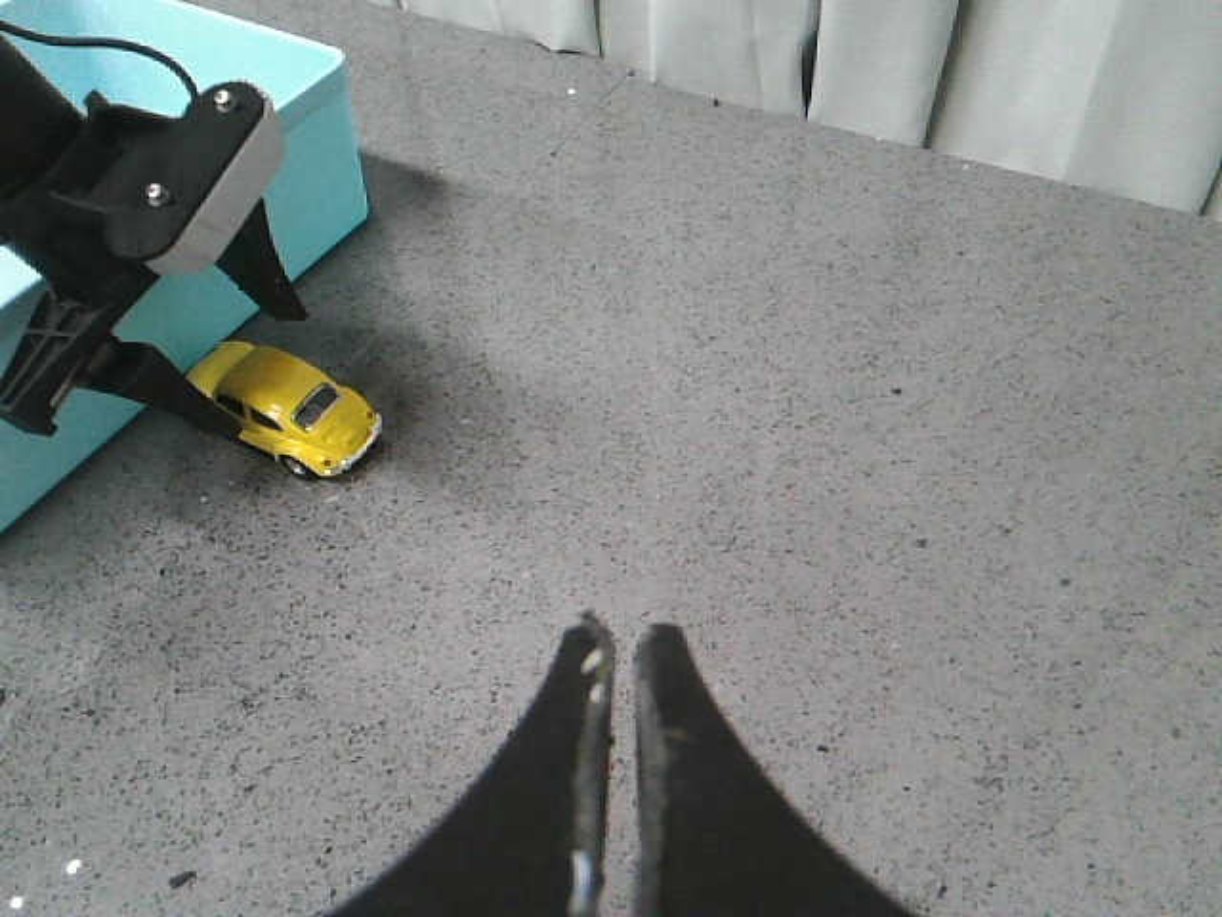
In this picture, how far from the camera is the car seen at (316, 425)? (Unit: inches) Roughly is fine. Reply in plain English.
The camera sees the car seen at (316, 425) at a depth of 17 in.

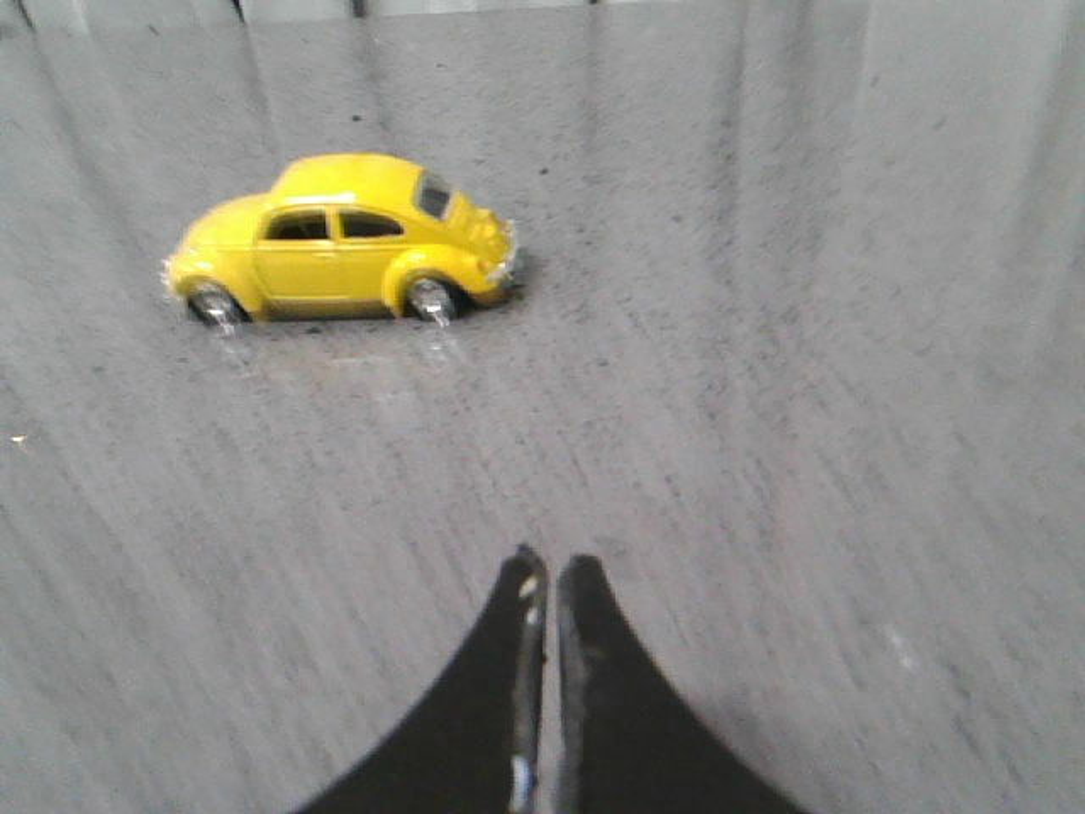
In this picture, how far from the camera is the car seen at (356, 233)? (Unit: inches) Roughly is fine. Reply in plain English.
The camera sees the car seen at (356, 233) at a depth of 10 in.

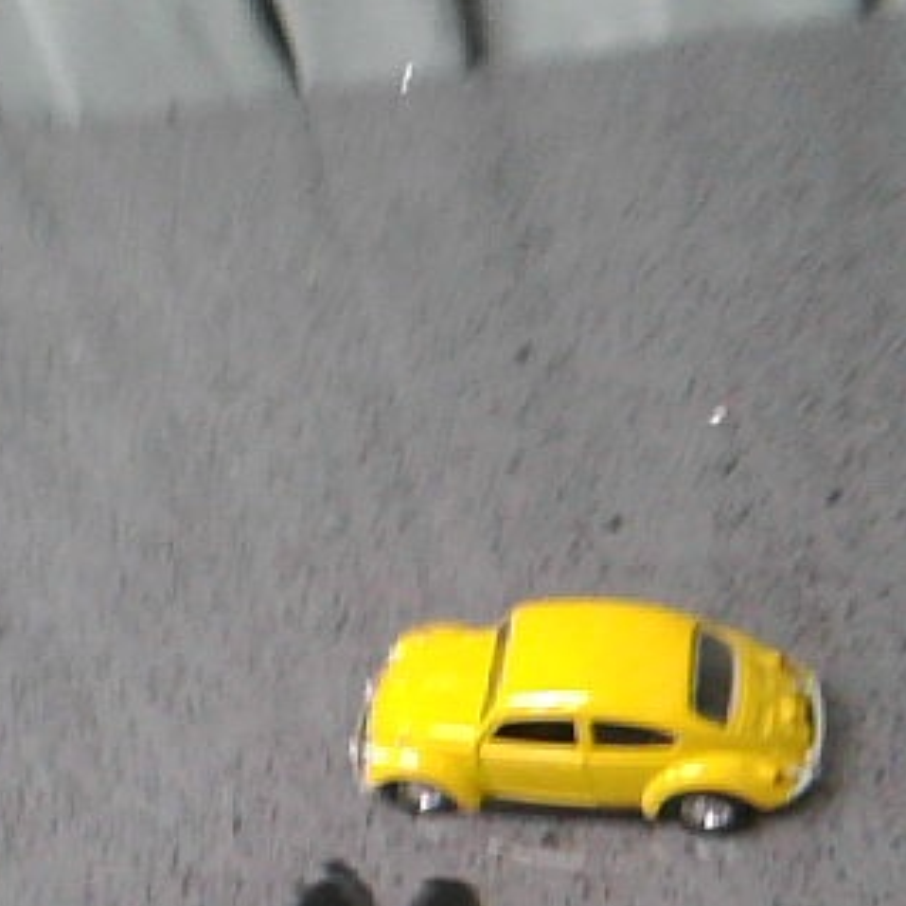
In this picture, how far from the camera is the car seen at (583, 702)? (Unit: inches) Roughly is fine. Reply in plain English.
The camera sees the car seen at (583, 702) at a depth of 12 in.

